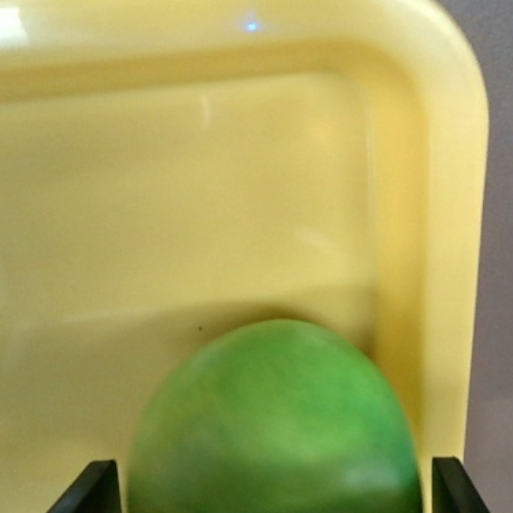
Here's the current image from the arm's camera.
Give the pixel coordinates of a green apple. Answer: (272, 472)
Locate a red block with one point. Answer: not in frame
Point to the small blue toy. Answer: not found
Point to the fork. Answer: not in frame
